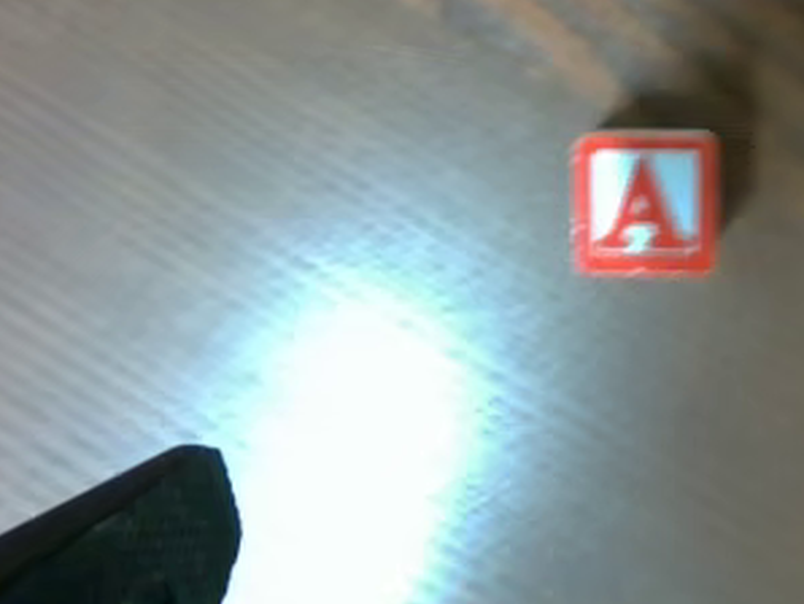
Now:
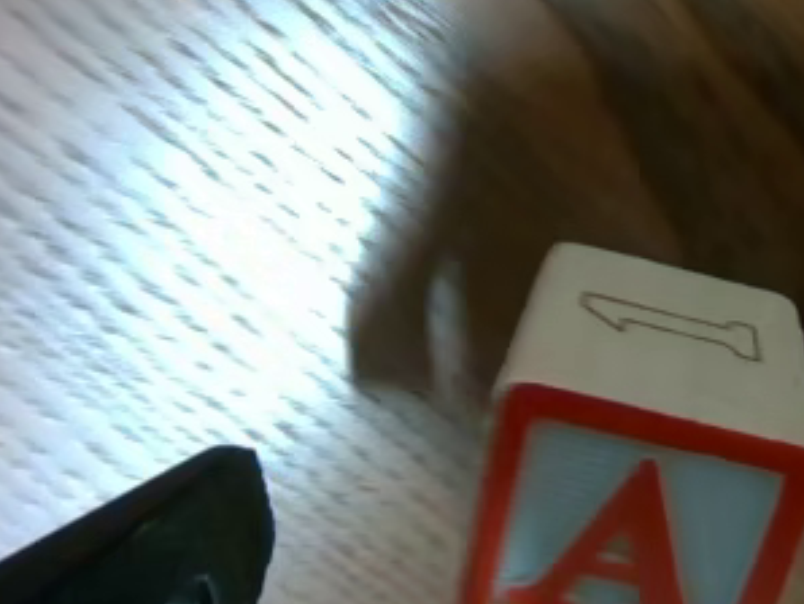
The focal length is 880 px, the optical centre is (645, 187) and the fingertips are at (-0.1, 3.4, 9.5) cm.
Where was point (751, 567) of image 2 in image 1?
[699, 200]
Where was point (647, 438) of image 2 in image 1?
[638, 147]
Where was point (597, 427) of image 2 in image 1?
[617, 147]
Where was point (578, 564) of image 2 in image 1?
[624, 220]
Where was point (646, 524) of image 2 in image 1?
[647, 191]
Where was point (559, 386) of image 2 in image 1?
[599, 137]
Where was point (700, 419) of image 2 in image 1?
[657, 131]
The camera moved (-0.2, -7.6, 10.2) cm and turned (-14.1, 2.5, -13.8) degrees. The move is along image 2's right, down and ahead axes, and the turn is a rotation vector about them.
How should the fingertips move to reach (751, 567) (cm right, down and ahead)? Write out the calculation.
Match in image 1: (699, 200)
Lens distortion: small
Without the rotation = (699, 200) rotated by (14.1, -2.5, 13.8) degrees = (683, -10)
Shift in y = -10 - 567 = -577 px
Pixels from centre = -10 - 187 = -197 px
Depth = (focal length * move down - pixels from centre * move ahead) / shift = (880 * (-7.6) - (-197) * 10.2) / (-577) = (-6688 - (-2009.4)) / (-577) = -4678.6 / (-577) = 8.1 cm
Right of the camera = (x - centre x) * depth / focal length = (751 - 645) * 8.1 / 880 = 1.0 cm
Down from the camera = (y - centre y) * depth / focal length = (567 - 187) * 8.1 / 880 = 3.5 cm
Offset = (right, down, depth) - fingertips = (1.0, 3.5, 8.1) - (-0.1, 3.4, 9.5) = (1.1, 0.1, -1.4) cm
Is that point where the fingertips would close? yes
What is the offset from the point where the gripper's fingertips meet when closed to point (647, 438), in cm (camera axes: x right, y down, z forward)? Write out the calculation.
Match in image 1: (638, 147)
Lens distortion: small
Without the rotation = (638, 147) rotated by (14.1, -2.5, 13.8) degrees = (636, -80)
Shift in y = -80 - 438 = -518 px
Pixels from centre = -80 - 187 = -267 px
Depth = (focal length * move down - pixels from centre * move ahead) / shift = (880 * (-7.6) - (-267) * 10.2) / (-518) = (-6688 - (-2723.4)) / (-518) = -3964.6 / (-518) = 7.7 cm
Right of the camera = (x - centre x) * depth / focal length = (647 - 645) * 7.7 / 880 = 0.0 cm
Down from the camera = (y - centre y) * depth / focal length = (438 - 187) * 7.7 / 880 = 2.2 cm
Offset = (right, down, depth) - fingertips = (0.0, 2.2, 7.7) - (-0.1, 3.4, 9.5) = (0.1, -1.2, -1.8) cm
Is that point where the fingertips would close? no
